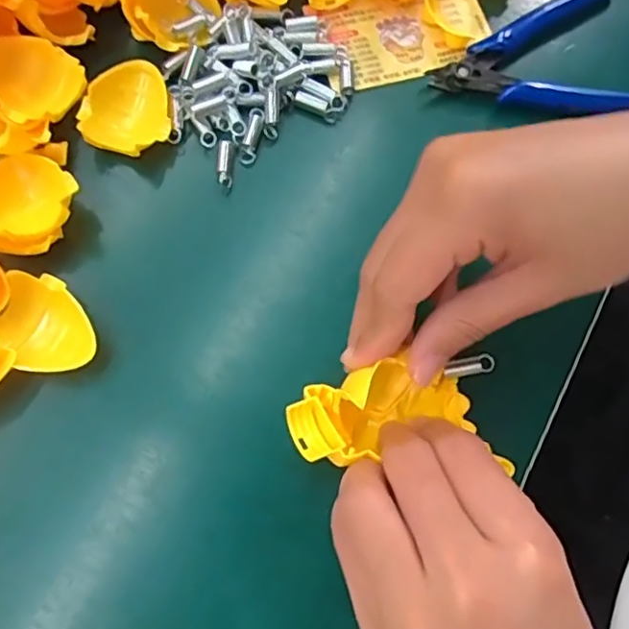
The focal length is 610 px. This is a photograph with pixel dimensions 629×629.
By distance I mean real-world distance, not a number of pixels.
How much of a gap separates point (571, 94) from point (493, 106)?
0.038 meters

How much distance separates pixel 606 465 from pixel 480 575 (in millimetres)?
205

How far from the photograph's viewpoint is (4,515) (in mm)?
235

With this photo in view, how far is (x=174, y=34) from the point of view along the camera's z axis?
28.5 cm

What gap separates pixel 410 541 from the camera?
18.1cm

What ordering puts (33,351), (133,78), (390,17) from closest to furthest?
(33,351)
(133,78)
(390,17)

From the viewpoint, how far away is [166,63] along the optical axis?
28.7cm

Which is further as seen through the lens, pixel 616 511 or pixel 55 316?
pixel 616 511

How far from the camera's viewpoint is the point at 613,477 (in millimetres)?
330

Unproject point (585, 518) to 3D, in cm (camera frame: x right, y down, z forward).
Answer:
(14.0, 10.5, 31.0)

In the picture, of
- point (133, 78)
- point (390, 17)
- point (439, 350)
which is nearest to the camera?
point (439, 350)

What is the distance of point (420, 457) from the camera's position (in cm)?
19.2

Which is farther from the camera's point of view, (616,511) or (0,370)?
(616,511)

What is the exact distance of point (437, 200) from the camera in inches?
7.19

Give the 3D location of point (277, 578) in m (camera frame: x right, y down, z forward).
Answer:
(-0.015, 0.106, 0.242)

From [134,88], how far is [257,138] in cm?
6.1

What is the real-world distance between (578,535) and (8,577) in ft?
0.860

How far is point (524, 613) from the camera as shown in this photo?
6.54 inches

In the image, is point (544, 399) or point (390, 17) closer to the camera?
point (544, 399)

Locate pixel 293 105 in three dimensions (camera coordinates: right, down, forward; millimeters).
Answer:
(-10, -99, 290)

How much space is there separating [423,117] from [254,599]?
0.231 meters

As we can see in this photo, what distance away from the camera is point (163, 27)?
0.931 ft

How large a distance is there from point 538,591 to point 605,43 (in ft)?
1.011
